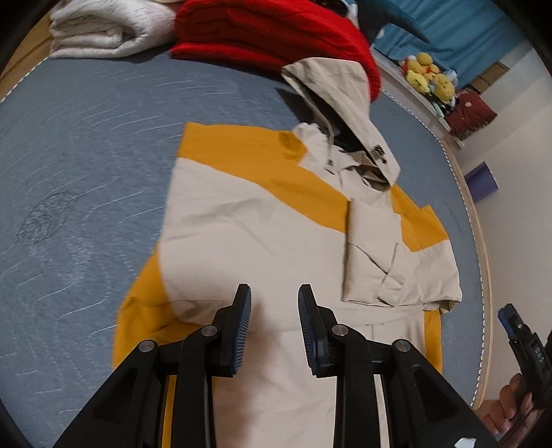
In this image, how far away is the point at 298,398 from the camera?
202 mm

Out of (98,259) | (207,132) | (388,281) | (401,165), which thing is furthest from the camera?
(401,165)

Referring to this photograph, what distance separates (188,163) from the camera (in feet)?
0.793

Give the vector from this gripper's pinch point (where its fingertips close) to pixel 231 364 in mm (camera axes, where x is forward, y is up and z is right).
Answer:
(-67, -12, -15)

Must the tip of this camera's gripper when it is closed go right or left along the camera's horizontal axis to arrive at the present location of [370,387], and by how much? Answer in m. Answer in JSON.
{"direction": "right", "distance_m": 0.029}

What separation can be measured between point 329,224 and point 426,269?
24.1 centimetres

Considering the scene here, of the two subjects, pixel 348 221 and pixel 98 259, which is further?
pixel 348 221

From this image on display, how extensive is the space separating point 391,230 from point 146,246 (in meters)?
0.382

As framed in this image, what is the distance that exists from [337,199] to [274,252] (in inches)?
5.40

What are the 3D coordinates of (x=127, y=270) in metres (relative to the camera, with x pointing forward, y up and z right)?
(0.196, -0.044, -0.168)

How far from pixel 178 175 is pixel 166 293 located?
0.141 m

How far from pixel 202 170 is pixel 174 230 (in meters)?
0.085

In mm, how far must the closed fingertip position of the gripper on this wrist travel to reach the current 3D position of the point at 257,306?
107

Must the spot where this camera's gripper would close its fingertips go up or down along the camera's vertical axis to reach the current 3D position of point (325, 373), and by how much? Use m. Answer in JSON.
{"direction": "down", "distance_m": 0.018}

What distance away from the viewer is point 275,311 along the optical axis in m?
0.231

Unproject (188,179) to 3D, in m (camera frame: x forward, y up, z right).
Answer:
(0.236, 0.065, -0.105)

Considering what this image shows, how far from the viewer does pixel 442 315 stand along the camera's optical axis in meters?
0.374

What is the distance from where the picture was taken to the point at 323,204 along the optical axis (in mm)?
303

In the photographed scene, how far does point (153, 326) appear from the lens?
0.581 ft

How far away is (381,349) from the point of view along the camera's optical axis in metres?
0.068

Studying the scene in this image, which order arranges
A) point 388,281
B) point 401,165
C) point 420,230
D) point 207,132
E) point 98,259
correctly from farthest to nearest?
1. point 401,165
2. point 420,230
3. point 388,281
4. point 207,132
5. point 98,259

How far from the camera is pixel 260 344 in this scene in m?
0.215

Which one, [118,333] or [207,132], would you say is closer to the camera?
[118,333]

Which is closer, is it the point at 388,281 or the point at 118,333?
the point at 118,333

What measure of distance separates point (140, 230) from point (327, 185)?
0.266 meters

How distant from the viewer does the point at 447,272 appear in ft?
1.057

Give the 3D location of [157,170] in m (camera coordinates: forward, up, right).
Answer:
(0.252, 0.086, -0.163)
